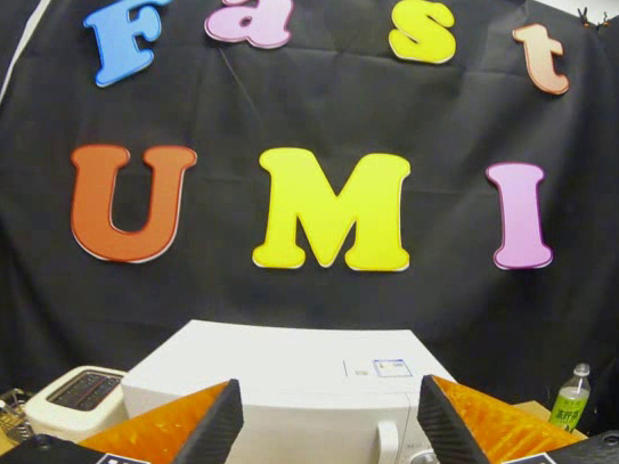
Comparing how far the point at 589,45 and the green bottle at 571,397 are from the camera, the nearer is the green bottle at 571,397.
From the viewpoint of this photo, the white toaster at 78,400 is 40 cm away.
The Euclidean distance from the green bottle at 571,397 to the white toaster at 78,400 measures 79 cm.
Depth-wise, the point at 446,330 exceeds the white microwave oven at 296,432 by 44 cm.
From the lens, the point at 421,210 is about 83 cm away.
The z-distance from the camera to the point at 250,291 is 80 cm.
The range from the camera to the point at 465,133 is 82 cm.
